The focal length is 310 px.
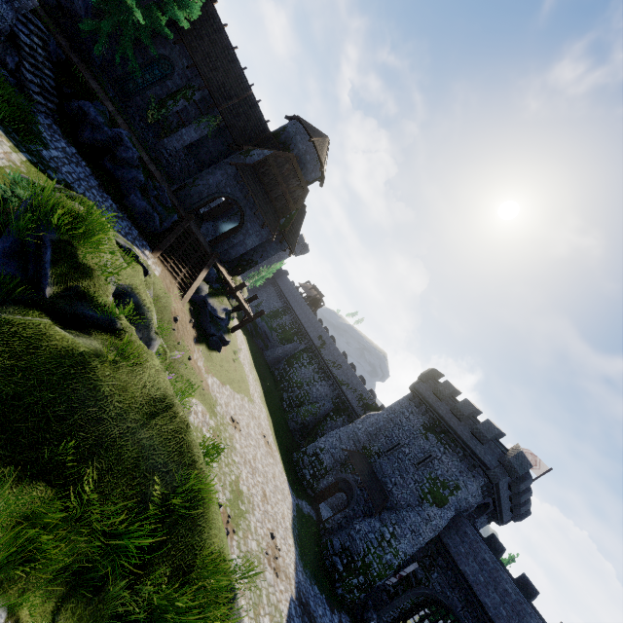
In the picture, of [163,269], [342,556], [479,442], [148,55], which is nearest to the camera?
[163,269]

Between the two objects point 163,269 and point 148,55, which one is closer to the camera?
point 163,269

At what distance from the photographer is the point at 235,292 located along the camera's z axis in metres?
24.0

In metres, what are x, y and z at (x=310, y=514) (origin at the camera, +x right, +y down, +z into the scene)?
(-0.12, 16.84, 25.84)

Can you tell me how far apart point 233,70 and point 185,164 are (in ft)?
25.2

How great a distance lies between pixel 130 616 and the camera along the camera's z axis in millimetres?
4328

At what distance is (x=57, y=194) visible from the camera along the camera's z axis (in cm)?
611

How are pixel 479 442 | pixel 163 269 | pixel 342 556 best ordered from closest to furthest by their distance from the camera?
pixel 163 269 < pixel 342 556 < pixel 479 442

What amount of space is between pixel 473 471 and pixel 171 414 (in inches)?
1043

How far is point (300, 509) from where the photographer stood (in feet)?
80.2

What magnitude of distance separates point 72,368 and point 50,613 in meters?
2.97

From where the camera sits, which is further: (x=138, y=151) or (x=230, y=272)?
(x=230, y=272)

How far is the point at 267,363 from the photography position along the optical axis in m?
47.1

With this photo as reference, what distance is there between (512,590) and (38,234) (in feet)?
104

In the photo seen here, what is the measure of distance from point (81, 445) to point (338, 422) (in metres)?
34.3

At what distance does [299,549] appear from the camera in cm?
1944

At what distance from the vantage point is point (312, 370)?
4434 centimetres

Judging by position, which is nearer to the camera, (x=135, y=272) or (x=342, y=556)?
(x=135, y=272)

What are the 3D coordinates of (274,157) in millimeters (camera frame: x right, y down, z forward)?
(-2688, -11361, 22938)

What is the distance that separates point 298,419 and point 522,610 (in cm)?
2366

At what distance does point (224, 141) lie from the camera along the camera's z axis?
24.0 m

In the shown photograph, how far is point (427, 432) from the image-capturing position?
28375 mm

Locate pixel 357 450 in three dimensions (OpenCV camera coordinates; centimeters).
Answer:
(442, 1327, 2980)
